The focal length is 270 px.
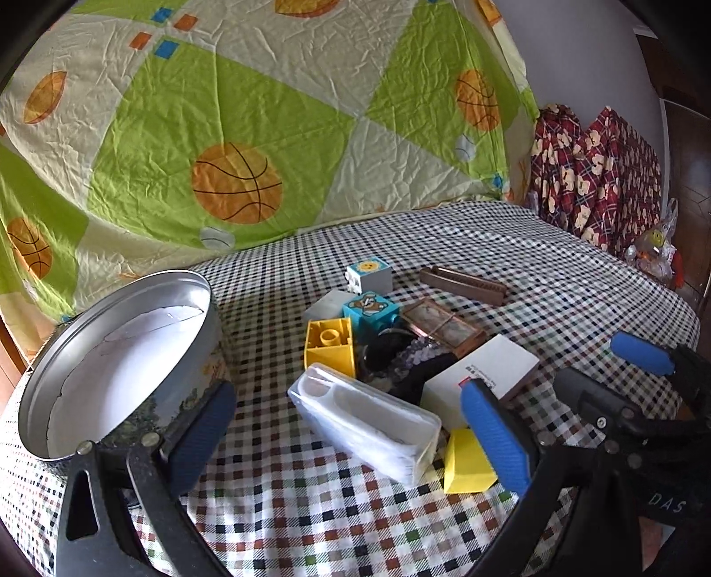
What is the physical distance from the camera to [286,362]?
225mm

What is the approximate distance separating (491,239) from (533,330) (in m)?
0.24

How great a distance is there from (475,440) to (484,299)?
0.582 ft

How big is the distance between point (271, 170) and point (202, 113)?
168 mm

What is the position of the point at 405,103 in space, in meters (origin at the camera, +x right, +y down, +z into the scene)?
(0.115, -0.394, 0.419)

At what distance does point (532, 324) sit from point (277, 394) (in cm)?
23.7

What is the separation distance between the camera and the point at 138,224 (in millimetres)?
377

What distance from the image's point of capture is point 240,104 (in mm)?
336

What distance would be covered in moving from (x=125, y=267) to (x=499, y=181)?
856 mm

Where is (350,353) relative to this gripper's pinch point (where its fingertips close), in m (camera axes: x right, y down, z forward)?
(0.002, -0.003, 0.040)

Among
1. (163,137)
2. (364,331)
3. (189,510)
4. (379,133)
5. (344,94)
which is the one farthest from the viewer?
(379,133)

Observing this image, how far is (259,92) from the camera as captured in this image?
13.20 inches

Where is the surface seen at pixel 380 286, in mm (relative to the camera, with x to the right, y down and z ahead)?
(35, -18, 290)

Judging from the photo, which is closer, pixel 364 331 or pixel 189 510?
pixel 189 510

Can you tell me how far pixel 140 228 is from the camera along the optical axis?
38.3 cm

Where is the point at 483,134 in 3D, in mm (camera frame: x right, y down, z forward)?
(315, -393, 483)

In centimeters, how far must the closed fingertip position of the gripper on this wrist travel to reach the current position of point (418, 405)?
6.6

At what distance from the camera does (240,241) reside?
0.48 m

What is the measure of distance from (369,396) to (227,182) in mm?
430

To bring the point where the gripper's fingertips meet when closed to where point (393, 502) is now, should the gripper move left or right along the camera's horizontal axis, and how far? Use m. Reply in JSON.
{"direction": "right", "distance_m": 0.025}

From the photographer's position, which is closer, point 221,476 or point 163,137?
point 221,476

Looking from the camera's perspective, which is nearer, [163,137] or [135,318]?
[135,318]

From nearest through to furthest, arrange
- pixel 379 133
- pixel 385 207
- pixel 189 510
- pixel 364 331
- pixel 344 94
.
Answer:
pixel 189 510 → pixel 364 331 → pixel 344 94 → pixel 379 133 → pixel 385 207

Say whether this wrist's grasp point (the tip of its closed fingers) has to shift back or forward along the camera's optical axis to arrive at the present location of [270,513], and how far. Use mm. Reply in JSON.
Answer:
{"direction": "back", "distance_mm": 18}

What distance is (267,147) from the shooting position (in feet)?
1.28

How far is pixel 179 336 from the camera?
267 millimetres

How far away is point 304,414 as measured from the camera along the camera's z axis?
14.7cm
